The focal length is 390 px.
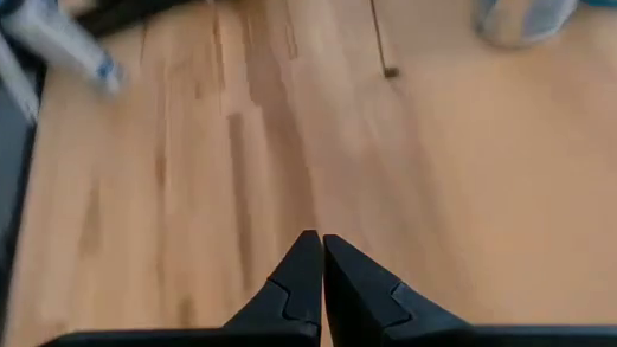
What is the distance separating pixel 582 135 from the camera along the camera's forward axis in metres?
0.199

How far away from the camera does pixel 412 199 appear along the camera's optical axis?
36.2cm

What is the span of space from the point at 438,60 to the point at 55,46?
0.437 metres

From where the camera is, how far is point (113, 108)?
0.531 m

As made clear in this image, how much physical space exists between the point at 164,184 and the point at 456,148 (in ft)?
1.148

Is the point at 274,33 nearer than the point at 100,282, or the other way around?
the point at 100,282

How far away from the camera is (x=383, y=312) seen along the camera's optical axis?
0.063 meters

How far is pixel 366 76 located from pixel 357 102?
0.034 m

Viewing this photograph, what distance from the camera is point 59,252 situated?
0.460 metres

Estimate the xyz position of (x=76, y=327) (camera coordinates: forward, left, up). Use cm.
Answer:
(41.3, 26.0, -17.2)

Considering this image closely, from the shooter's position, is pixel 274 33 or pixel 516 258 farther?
pixel 274 33

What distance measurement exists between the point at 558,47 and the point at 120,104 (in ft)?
1.675

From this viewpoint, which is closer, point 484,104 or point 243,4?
point 484,104

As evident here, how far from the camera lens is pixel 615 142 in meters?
0.193

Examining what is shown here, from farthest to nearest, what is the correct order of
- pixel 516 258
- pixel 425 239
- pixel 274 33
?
pixel 274 33 > pixel 425 239 > pixel 516 258

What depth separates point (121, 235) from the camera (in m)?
0.444

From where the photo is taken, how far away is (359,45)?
44.7cm

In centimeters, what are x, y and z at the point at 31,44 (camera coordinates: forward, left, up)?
(43.4, 32.4, 15.1)

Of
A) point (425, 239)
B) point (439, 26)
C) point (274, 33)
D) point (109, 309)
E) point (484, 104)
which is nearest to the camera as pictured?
point (484, 104)

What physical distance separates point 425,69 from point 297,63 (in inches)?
9.76

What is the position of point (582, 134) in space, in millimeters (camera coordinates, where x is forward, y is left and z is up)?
(199, -138, 20)

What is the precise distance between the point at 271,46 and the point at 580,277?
410mm

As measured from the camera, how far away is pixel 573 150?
0.647ft
